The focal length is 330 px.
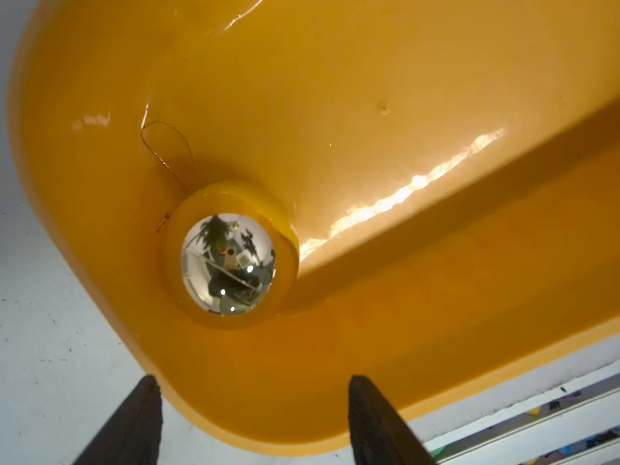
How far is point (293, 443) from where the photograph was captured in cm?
12.5

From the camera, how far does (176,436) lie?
20.9 centimetres

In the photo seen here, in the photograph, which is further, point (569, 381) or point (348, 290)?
point (569, 381)

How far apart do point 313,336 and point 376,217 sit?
0.061 m

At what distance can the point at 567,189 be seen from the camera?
161 mm

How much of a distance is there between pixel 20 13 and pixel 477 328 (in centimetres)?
23.2

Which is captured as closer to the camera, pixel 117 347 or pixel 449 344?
pixel 449 344

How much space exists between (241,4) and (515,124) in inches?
5.08

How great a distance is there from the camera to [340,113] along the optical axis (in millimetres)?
152

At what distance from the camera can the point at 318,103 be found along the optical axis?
0.150m

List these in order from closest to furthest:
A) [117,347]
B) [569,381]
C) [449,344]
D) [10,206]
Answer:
[449,344], [10,206], [117,347], [569,381]

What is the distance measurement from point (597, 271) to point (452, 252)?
0.049 metres

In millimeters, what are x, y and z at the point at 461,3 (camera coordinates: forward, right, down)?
(141, 61, -88)

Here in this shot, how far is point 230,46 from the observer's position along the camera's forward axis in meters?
0.139

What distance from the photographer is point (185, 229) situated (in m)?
0.125

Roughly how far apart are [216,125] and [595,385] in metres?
0.240

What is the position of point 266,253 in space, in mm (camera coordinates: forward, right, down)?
(128, -17, 7)

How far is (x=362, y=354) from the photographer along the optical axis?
14.9 cm

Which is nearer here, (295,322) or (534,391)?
(295,322)

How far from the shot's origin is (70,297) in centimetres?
17.5

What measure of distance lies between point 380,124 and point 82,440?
255 mm

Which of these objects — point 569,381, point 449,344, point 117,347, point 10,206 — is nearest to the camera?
point 449,344

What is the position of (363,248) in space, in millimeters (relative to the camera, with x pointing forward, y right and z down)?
(174, 25, 7)
